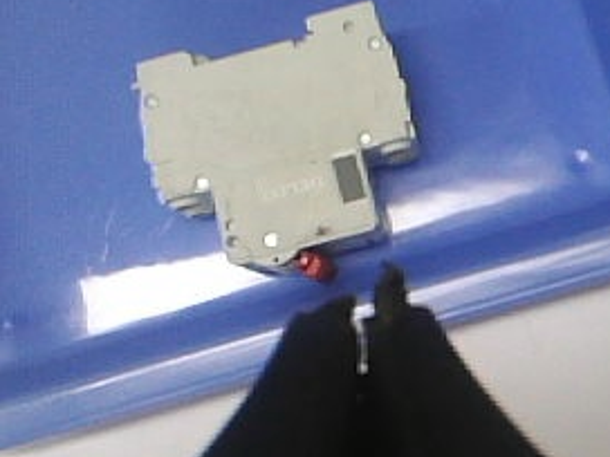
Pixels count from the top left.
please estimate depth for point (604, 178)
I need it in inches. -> Its depth is about 13.1 inches.
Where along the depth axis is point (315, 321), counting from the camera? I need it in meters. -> Maybe 0.119 meters.
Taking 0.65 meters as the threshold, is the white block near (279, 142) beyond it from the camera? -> no
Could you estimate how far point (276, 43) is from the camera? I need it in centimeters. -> The camera is 31.9 centimeters from point (276, 43).
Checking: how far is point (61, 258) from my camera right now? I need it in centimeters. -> Roughly 35.4 centimeters.
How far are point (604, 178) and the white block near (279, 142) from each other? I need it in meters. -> About 0.101 meters.
